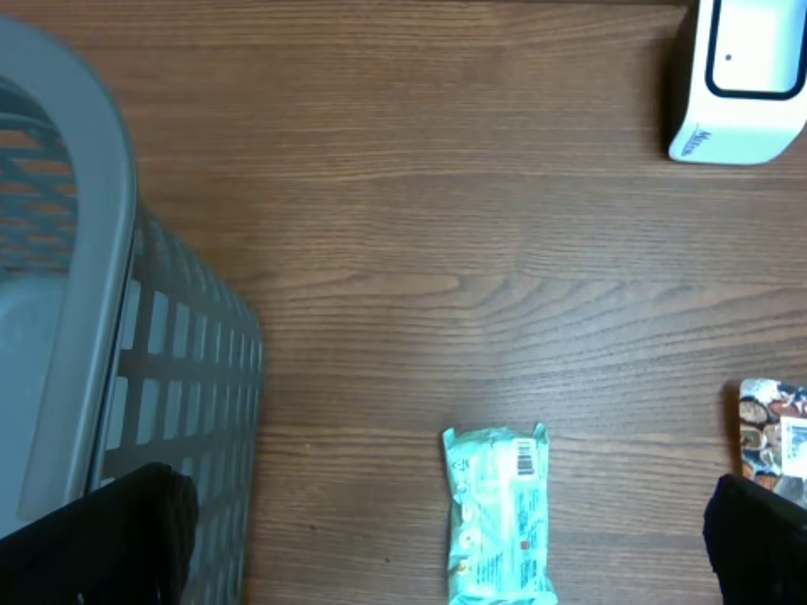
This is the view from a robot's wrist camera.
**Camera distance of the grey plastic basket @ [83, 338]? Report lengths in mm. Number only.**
152

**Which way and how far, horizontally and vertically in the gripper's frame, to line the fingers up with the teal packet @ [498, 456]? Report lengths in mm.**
38 right, then 199 down

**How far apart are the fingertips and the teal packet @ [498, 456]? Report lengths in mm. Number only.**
310

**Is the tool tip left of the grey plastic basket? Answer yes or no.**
No.

